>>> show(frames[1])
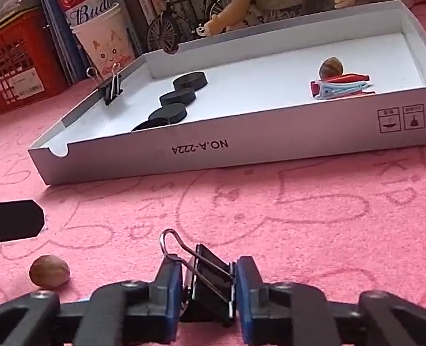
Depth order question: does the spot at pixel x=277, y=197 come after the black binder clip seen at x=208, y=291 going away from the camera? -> Yes.
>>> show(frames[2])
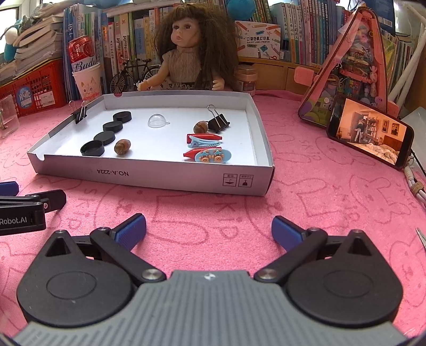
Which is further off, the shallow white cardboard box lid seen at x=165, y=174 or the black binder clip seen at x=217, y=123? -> It's the black binder clip.
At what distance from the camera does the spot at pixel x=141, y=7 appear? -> That's 14.3 in.
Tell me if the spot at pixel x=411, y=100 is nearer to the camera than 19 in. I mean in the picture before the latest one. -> Yes.
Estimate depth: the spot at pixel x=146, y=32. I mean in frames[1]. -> Maybe 24.7 in.
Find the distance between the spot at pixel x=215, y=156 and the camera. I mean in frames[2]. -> Estimated at 8.6 in.
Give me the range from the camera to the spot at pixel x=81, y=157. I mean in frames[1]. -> 11.6 in.
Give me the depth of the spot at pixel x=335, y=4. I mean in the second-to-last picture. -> Somewhere near 15.5 in.
